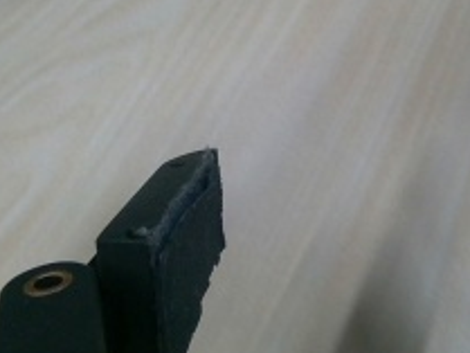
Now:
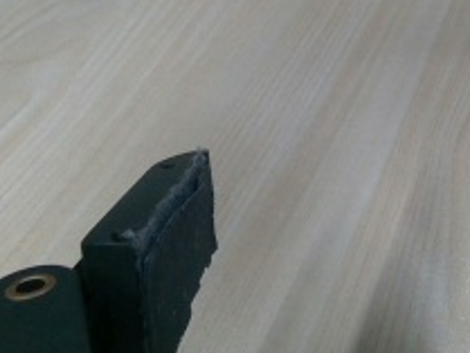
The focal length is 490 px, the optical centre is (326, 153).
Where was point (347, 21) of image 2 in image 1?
[388, 86]
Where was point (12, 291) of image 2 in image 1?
on the gripper
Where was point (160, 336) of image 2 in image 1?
on the gripper
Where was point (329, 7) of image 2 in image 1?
[367, 69]
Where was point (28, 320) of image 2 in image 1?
on the gripper
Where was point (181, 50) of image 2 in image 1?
[200, 123]
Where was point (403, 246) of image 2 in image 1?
out of view
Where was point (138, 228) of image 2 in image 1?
on the gripper
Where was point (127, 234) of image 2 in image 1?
on the gripper
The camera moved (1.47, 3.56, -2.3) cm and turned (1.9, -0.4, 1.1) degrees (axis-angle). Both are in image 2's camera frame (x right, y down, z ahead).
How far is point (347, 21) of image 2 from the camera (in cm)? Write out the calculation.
Same point in image 1: (388, 86)
Lens distortion: small
Corrected for the turn = (388, 86) rotated by (-1.9, 0.4, -1.1) degrees = (390, 101)
Shift in y = 101 - 21 = 80 px
Pixels from centre = 101 - 153 = -52 px
Depth = (focal length * move down - pixels from centre * move ahead) / shift = (490 * 3.56 - (-52) * (-2.3)) / 80 = (1744.4 - 119.6) / 80 = 1624.8 / 80 = 20.3 cm
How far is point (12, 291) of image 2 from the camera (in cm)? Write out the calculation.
Same point in image 1: it moves with the camera, so can't triangulate
Depth ~ 6.5 cm
